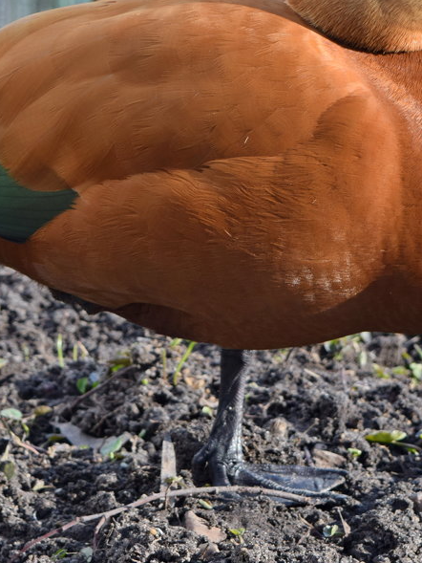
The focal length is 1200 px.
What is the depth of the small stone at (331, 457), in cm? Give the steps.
Endpoints: (311, 454), (346, 460)
Physical size ≈ 8.5 cm
Apparent size = √((346 − 311)² + (460 − 454)²) = 36 px
Depth = focal length × physical size ÷ apparent size = 1200 × 8.5 ÷ 36 = 283.3 cm
